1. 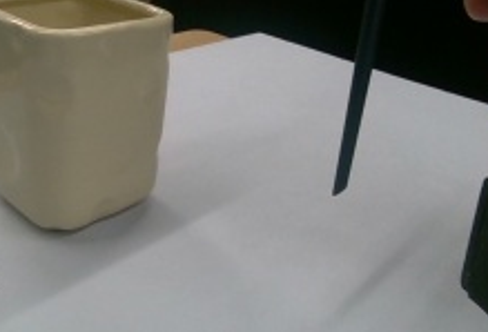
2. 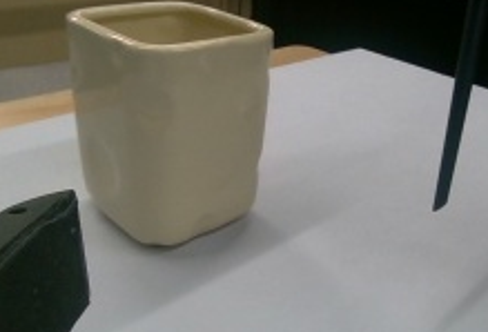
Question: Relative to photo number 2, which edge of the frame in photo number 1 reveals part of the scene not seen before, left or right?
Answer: right

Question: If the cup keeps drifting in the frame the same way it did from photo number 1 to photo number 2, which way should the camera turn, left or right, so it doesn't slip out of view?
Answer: right

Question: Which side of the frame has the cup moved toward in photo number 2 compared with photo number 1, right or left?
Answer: right

